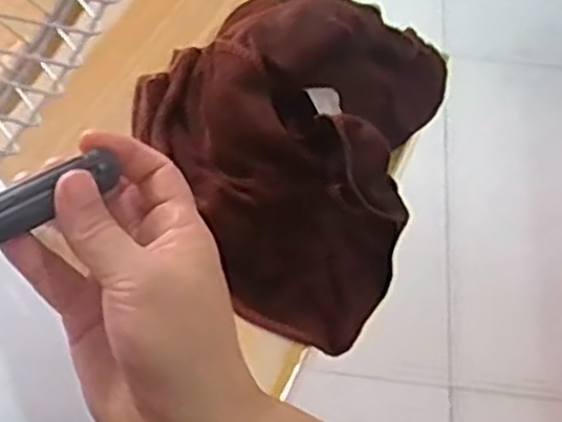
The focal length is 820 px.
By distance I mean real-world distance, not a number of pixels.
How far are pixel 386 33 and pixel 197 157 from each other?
0.508 feet

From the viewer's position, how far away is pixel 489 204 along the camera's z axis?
134.3 cm

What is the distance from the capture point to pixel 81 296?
1.128 feet

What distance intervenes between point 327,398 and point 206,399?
29.57 inches

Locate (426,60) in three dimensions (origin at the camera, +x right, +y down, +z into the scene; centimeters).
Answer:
(10.1, -10.4, 55.8)

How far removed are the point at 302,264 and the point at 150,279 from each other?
6.13 inches

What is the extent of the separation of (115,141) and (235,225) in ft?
0.40

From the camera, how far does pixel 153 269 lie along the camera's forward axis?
0.31 metres

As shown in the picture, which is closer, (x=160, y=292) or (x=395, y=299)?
(x=160, y=292)

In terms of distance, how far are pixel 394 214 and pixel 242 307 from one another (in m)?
0.10

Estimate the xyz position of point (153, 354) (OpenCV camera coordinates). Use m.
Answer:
(-0.046, 0.052, 0.304)

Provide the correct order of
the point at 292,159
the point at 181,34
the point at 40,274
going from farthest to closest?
the point at 181,34, the point at 292,159, the point at 40,274

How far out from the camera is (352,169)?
46.1 centimetres

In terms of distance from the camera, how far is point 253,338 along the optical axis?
45.8 cm

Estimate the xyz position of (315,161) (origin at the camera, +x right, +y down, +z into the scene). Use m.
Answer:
(0.020, -0.029, 0.474)

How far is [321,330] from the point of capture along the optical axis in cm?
45.8

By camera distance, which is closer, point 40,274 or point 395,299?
point 40,274

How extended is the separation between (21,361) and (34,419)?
27 millimetres

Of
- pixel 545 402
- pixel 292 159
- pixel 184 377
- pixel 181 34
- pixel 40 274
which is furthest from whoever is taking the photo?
pixel 545 402

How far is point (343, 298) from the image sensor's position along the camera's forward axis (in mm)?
463

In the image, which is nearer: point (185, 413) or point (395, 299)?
point (185, 413)

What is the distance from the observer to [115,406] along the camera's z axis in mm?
318

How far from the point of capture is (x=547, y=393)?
101.1cm
